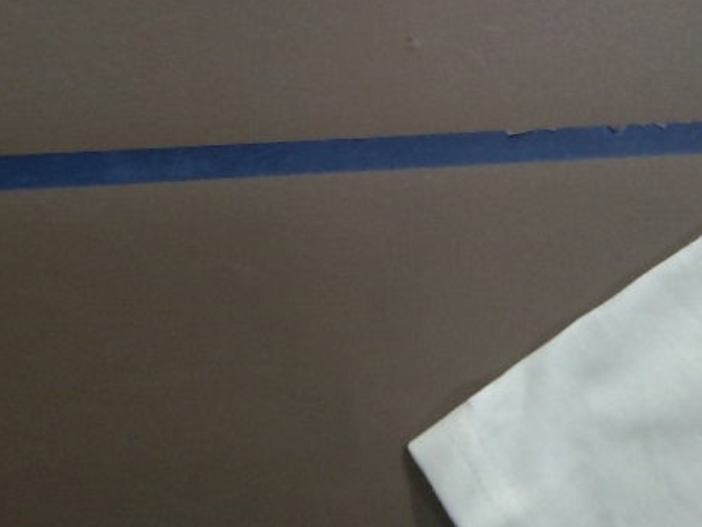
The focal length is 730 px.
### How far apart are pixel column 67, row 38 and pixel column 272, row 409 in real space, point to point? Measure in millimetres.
About 122 mm apart.

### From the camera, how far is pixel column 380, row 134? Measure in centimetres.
21.5 cm or so.

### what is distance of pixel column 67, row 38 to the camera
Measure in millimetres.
Around 211 mm.

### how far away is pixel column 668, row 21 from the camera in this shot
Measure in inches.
The depth is 8.7 in.

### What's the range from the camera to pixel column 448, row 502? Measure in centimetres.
About 21.0 cm.

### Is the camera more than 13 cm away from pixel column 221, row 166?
Yes.

